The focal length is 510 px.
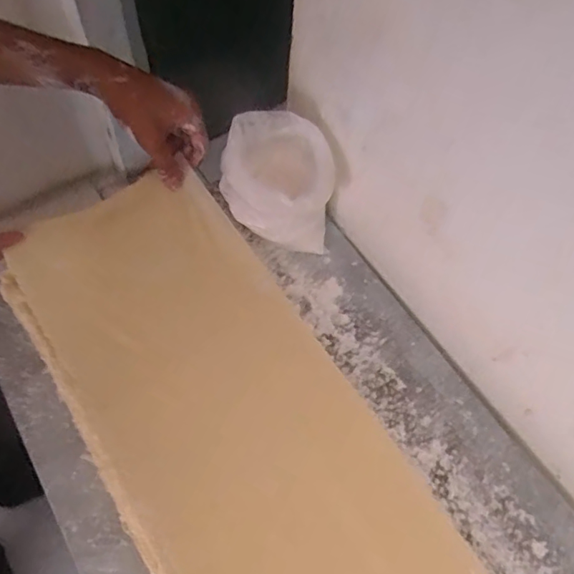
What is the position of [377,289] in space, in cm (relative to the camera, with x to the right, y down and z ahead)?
(9.9, 0.3, 56.1)

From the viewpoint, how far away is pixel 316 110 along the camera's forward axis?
51.3cm

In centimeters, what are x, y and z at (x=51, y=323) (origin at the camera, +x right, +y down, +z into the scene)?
(-22.4, 3.4, 48.8)

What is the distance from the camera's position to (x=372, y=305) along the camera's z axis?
0.551 metres

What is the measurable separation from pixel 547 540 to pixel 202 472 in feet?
1.027

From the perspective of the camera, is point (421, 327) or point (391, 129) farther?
point (421, 327)

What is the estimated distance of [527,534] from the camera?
45.8cm

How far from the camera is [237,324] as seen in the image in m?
0.521

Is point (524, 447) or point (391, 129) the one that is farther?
point (524, 447)

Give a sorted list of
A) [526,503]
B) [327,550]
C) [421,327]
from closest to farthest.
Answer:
[327,550], [526,503], [421,327]

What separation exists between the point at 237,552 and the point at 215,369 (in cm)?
16.1

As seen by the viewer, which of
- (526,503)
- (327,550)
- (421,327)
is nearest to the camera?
(327,550)

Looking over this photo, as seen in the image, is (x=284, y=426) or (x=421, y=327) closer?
(x=284, y=426)

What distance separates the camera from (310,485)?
44.7 centimetres

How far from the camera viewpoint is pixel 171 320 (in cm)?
51.5

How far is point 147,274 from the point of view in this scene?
0.529m

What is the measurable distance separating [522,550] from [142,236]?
47.0cm

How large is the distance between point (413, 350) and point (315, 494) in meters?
0.179

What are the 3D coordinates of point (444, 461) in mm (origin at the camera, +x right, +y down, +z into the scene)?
(149, 165, 485)

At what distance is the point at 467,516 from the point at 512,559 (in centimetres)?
4.9

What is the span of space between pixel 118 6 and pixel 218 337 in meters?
0.970

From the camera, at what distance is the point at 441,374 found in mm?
520

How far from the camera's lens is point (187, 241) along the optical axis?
55.2 centimetres
